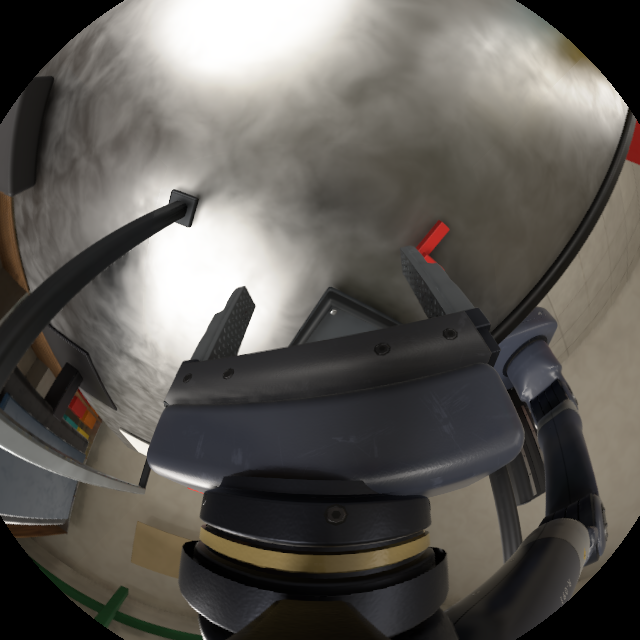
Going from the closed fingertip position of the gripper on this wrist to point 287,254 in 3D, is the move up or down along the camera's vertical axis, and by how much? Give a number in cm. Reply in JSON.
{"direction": "up", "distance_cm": 3.2}

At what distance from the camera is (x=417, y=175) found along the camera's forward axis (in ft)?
0.497

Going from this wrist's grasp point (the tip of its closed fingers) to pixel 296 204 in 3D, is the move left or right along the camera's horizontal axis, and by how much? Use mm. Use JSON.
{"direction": "left", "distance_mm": 21}

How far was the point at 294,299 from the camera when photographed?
236 mm

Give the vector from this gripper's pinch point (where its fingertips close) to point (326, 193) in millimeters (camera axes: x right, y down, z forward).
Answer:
(4, -76, 14)

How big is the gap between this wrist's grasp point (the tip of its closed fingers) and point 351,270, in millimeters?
69

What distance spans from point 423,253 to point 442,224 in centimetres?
3.3

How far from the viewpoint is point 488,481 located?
2.246 metres

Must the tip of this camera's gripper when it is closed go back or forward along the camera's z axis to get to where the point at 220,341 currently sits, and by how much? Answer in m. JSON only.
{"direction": "back", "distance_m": 0.038}

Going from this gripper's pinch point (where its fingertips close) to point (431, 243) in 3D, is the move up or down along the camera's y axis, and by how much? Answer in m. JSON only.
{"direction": "up", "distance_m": 0.041}

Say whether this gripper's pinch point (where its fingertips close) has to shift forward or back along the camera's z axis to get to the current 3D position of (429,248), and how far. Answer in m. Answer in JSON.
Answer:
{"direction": "forward", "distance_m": 0.033}

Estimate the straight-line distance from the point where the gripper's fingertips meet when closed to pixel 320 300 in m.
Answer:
0.077

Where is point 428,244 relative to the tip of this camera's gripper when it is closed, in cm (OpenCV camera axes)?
(9.8, -4.0, 3.0)

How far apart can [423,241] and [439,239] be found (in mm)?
16

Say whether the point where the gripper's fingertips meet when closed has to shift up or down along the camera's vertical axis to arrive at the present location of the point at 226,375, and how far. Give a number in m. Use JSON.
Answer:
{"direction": "down", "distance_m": 0.048}

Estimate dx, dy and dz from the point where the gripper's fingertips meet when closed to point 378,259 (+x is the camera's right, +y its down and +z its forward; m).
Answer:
(0.054, -0.028, 0.052)

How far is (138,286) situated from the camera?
223mm

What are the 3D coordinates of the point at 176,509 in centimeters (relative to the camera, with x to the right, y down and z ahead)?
(-216.9, 286.5, 205.3)

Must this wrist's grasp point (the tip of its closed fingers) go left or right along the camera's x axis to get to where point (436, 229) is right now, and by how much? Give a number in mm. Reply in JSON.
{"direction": "right", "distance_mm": 104}
